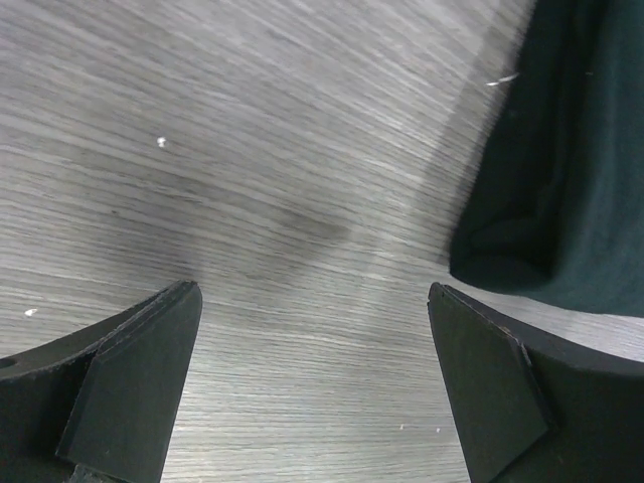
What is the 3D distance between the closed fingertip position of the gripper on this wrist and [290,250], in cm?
2.6

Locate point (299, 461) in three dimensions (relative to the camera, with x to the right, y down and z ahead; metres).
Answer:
(-0.013, 0.116, 0.210)

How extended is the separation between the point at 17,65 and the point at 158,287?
0.264ft

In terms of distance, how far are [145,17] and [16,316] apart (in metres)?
0.106

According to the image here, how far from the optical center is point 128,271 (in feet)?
0.464

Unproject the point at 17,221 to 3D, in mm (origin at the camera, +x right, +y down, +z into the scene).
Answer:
(-96, -7, 122)

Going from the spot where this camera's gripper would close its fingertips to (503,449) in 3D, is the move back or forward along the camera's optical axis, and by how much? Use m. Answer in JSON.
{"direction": "back", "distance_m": 0.058}

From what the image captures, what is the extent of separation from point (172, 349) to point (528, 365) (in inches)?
3.86

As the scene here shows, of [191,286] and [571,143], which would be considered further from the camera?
[571,143]

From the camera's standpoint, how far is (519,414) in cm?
8.4

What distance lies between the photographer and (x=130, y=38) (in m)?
0.120

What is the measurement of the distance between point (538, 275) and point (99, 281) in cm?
17.0

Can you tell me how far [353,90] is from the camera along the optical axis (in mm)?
157

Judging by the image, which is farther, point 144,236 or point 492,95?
point 492,95

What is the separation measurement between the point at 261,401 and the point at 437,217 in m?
0.124

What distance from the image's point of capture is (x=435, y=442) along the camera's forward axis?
10.22 inches

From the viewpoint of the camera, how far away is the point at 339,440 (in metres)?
0.218

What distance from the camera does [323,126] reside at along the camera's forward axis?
0.157m

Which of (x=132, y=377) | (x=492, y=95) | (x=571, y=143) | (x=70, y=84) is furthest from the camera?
(x=492, y=95)

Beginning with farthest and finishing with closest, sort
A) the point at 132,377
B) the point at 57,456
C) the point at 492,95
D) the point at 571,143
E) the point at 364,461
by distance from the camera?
the point at 364,461, the point at 492,95, the point at 571,143, the point at 132,377, the point at 57,456

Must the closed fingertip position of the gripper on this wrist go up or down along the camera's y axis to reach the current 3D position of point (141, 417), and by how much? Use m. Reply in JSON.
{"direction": "down", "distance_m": 0.026}

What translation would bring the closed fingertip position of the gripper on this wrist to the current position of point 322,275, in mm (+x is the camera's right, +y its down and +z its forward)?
(3, -4, 29)

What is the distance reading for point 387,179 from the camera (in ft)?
0.584

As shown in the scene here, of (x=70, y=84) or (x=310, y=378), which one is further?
(x=310, y=378)

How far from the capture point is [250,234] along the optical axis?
6.20 inches

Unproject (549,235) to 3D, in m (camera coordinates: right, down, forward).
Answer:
(0.096, -0.003, 0.166)

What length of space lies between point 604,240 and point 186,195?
0.166 m
